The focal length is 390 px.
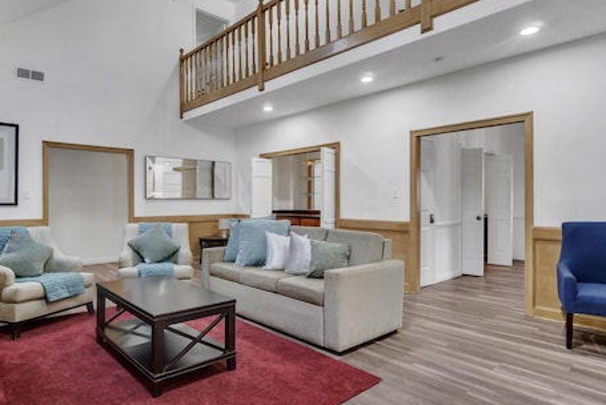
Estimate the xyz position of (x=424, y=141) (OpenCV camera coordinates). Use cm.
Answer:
(156, -77, 523)

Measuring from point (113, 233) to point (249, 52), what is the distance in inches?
164

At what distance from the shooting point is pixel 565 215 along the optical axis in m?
3.73

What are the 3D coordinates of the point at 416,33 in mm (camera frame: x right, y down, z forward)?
(982, -1472, 3591)

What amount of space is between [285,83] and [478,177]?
11.0ft

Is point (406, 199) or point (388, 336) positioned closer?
point (388, 336)

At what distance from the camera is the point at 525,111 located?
13.1ft

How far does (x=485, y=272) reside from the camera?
6.30 meters

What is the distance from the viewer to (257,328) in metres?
3.30

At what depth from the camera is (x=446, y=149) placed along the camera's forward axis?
233 inches

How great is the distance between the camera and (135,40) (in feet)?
20.5

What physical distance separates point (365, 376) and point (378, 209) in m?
2.98

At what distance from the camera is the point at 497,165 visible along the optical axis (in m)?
6.96

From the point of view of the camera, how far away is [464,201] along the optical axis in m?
6.19

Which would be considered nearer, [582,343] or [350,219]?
[582,343]

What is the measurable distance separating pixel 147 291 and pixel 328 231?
1689 millimetres

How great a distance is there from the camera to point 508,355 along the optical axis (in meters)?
2.88

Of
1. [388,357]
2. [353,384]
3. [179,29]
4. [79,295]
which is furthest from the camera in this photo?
[179,29]

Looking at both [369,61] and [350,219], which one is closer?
[369,61]

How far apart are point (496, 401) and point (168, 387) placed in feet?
6.14

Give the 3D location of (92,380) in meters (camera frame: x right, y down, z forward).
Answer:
(-1.29, 1.09, 2.24)

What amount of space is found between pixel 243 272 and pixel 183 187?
3.66 metres

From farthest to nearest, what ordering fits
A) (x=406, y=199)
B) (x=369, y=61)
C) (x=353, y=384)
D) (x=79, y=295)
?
(x=406, y=199) → (x=369, y=61) → (x=79, y=295) → (x=353, y=384)
